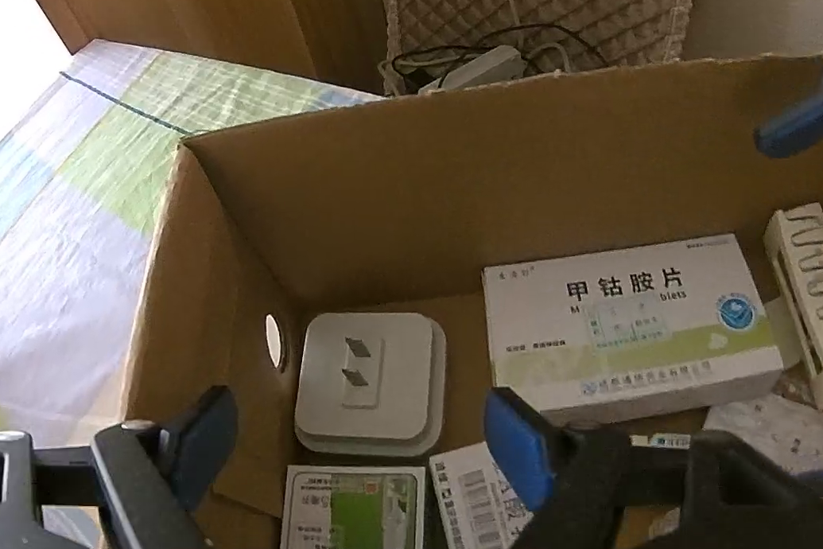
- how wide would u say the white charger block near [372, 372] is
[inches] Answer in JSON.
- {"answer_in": 2.4}
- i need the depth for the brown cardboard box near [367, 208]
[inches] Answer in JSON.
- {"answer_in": 8.8}
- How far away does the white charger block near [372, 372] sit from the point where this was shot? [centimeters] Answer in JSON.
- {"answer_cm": 23.8}
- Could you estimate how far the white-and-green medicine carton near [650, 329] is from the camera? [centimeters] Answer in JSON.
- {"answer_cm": 21.7}
